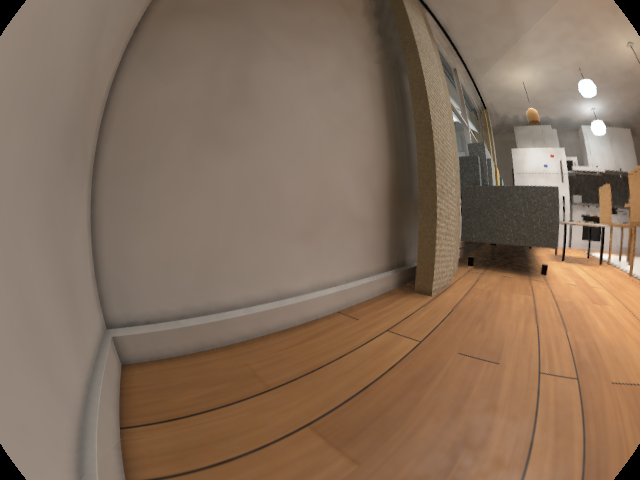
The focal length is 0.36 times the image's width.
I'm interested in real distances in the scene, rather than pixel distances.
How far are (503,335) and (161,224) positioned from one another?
1.114 m

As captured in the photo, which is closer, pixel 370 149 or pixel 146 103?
pixel 146 103

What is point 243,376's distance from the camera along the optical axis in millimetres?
460

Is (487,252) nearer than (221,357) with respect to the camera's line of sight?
No

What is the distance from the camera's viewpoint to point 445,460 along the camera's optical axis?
201 millimetres

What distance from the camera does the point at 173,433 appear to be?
243 millimetres

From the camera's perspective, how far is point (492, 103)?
9.534 feet

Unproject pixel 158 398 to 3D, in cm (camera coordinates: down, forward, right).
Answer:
(34.0, 31.8, -34.6)

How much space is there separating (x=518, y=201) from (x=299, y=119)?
64.09 inches

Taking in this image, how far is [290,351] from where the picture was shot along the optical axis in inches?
23.33

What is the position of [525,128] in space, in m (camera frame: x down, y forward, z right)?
(-2.407, 3.081, 4.436)

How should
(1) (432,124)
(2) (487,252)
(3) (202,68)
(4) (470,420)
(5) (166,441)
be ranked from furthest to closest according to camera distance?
(2) (487,252)
(1) (432,124)
(3) (202,68)
(4) (470,420)
(5) (166,441)

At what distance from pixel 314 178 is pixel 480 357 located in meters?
0.831

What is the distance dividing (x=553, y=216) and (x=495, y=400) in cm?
156.8

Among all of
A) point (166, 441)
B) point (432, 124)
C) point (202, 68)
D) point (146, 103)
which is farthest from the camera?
point (432, 124)

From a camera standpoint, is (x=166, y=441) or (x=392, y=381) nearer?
(x=166, y=441)

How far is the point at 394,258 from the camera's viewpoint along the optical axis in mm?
1282

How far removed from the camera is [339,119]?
92.3 centimetres

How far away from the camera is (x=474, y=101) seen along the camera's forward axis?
9.632ft

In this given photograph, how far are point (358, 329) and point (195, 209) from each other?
2.106ft

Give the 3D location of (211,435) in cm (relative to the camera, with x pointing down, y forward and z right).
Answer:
(34.5, 26.6, -19.1)

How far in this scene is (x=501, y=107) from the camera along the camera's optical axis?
2926 millimetres

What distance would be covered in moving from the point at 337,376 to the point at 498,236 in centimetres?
164.3
